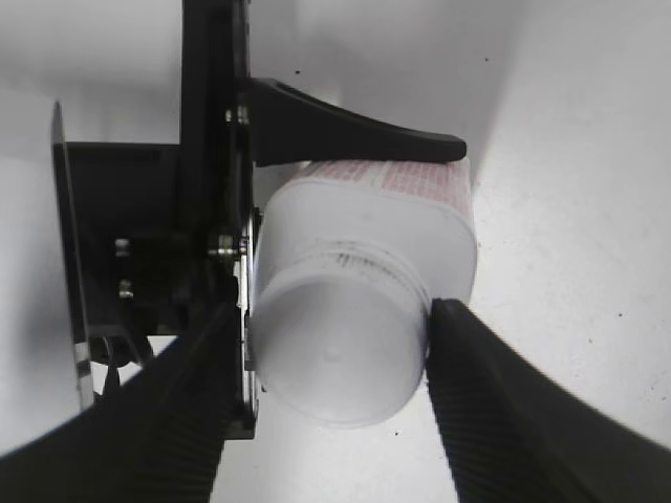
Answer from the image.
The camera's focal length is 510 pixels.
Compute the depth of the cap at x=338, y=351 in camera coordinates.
about 4.4 inches
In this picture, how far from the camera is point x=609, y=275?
about 8.5 inches
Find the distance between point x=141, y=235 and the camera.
about 5.5 inches
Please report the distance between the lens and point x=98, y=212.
about 5.6 inches
